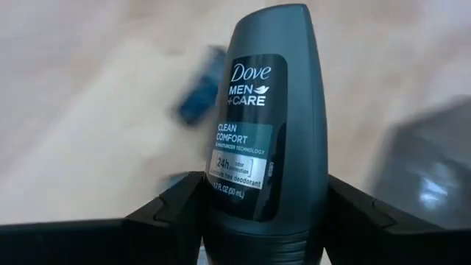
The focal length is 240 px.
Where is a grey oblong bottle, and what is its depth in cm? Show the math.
Position in the image: (267, 176)
Edge pixels: (214, 132), (326, 137)
Size in pixels = sqrt((326 - 214)^2 + (137 - 132)^2) = 112 px
True size ≈ 3.8 cm
Depth = focal length * true size / size in pixels = 240 * 3.8 / 112 = 8.1 cm
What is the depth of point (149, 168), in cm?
23.5
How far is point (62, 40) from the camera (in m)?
0.237
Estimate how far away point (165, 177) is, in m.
0.237
